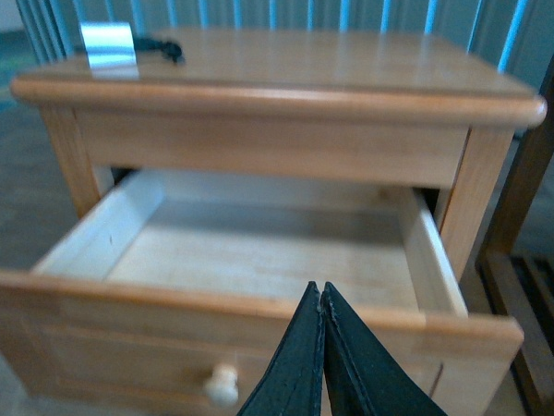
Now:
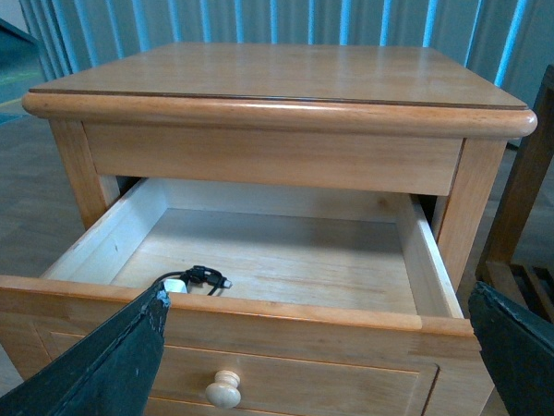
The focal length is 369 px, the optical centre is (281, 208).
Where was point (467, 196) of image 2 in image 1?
[471, 188]
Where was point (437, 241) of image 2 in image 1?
[440, 234]
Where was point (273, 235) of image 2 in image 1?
[272, 226]
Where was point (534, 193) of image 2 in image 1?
[536, 184]
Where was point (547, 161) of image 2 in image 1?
[550, 152]
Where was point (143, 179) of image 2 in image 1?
[138, 169]
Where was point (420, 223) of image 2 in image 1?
[423, 215]
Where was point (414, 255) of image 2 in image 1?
[415, 248]
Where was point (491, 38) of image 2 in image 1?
[494, 25]
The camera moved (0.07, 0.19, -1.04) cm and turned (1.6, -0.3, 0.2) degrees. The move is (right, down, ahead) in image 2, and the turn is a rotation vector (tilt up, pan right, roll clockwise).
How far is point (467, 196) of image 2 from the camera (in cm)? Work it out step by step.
Match in image 1: (471, 188)
Lens distortion: small
Without the rotation = (471, 188) rotated by (-1.6, 0.3, -0.2) degrees = (473, 198)
Disparity in x = 473 − 467 = 6 px, too small to triangulate
Estimated depth ≈ 36.0 cm
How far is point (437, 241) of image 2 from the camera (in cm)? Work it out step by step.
Match in image 1: (440, 234)
Lens distortion: small
Without the rotation = (440, 234) rotated by (-1.6, 0.3, -0.2) degrees = (443, 244)
Disparity in x = 443 − 437 = 6 px, too small to triangulate
Estimated depth ≈ 39.8 cm
